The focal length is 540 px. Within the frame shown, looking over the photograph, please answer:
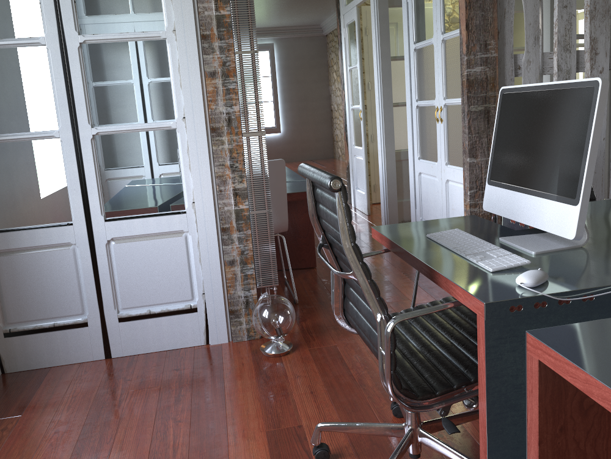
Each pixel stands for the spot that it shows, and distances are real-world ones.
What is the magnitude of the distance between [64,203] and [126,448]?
4.02 ft

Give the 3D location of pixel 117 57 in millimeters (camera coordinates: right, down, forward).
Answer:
(-902, -823, 2557)

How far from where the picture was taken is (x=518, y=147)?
5.49 ft

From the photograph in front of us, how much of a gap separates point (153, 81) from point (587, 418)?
2.27 meters

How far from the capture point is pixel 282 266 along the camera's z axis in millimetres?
3836

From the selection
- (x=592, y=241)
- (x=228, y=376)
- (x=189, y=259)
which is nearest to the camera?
(x=592, y=241)

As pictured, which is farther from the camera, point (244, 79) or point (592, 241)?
point (244, 79)

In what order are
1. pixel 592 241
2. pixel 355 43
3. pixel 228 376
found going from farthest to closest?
pixel 355 43
pixel 228 376
pixel 592 241

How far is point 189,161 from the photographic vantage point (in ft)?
8.86

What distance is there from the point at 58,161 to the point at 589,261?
2.31 meters

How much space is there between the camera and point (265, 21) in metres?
10.9

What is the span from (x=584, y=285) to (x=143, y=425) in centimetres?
172

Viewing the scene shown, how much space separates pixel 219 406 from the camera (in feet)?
7.55

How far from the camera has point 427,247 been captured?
67.8 inches

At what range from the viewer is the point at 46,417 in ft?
7.63

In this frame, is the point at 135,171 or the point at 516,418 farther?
the point at 135,171

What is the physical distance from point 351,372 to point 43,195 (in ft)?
5.57

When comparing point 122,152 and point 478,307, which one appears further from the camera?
point 122,152

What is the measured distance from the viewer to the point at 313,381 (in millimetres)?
2447

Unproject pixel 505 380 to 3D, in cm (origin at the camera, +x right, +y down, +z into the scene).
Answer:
(47, 35, 129)

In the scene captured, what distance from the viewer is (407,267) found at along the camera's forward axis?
13.0 feet

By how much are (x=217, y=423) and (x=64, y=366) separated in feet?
3.51

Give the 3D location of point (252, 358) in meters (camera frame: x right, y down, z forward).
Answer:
(-0.26, 0.64, 2.71)
